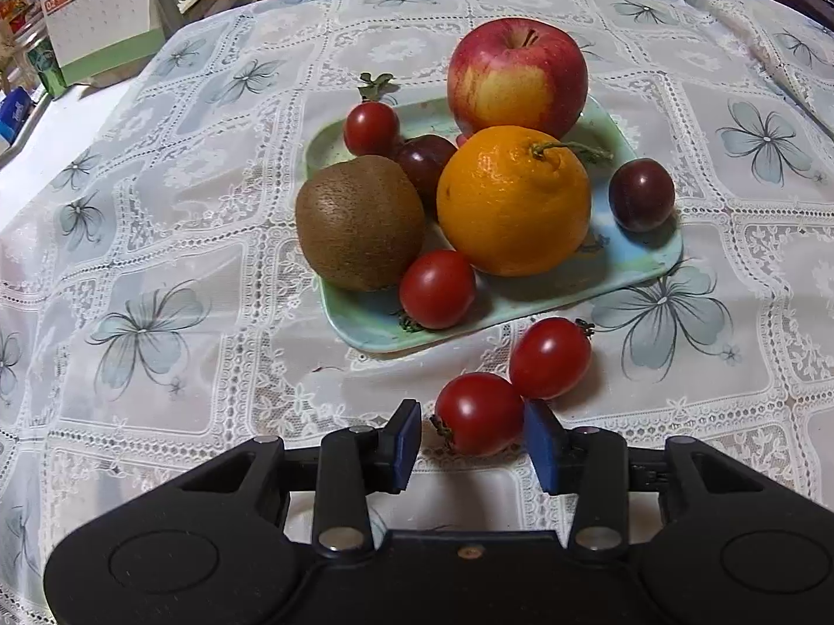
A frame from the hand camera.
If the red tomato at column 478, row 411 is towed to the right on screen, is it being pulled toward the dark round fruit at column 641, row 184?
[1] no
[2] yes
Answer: 2
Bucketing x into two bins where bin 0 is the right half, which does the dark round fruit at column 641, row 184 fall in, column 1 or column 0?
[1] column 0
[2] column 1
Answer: 1
